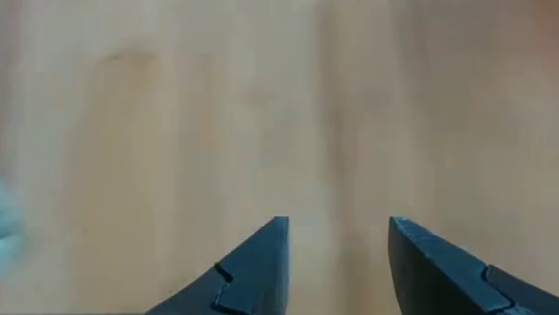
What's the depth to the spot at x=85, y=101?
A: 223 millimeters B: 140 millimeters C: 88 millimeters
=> A
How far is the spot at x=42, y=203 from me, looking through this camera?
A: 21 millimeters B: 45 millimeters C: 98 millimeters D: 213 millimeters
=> D
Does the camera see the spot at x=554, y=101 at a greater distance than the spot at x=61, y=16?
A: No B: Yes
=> A
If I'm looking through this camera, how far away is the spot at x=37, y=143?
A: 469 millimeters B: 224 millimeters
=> B
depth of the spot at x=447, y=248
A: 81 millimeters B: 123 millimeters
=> A
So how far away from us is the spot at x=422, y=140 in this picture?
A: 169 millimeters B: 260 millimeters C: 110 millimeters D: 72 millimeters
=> A
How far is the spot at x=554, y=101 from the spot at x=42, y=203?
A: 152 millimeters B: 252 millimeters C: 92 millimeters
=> B
